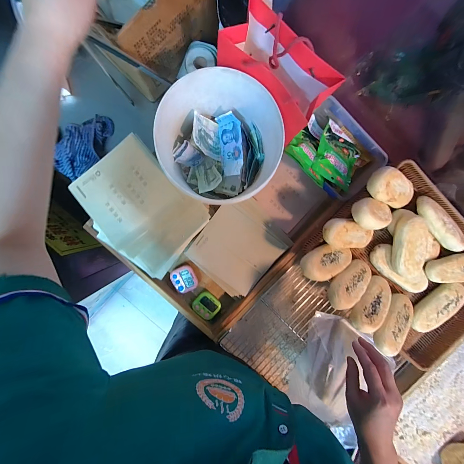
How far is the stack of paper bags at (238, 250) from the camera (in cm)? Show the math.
Edges: (274, 225), (219, 287)
True size: about 20.4 cm
Size in pixels = sqrt((274 - 219)^2 + (287 - 225)^2) = 83 px
Focal length: about 220 px
Depth = focal length * true size / size in pixels = 220 * 20.4 / 83 = 54.1 cm
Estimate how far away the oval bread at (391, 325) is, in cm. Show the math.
Edges: (409, 298), (381, 352)
True size: about 13.5 cm
Size in pixels = sqrt((409 - 381)^2 + (352 - 298)^2) = 61 px
Depth = focal length * true size / size in pixels = 220 * 13.5 / 61 = 48.7 cm
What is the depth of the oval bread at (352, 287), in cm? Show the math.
Edges: (369, 266), (330, 304)
True size: about 11.7 cm
Size in pixels = sqrt((369 - 330)^2 + (304 - 266)^2) = 54 px
Depth = focal length * true size / size in pixels = 220 * 11.7 / 54 = 47.7 cm
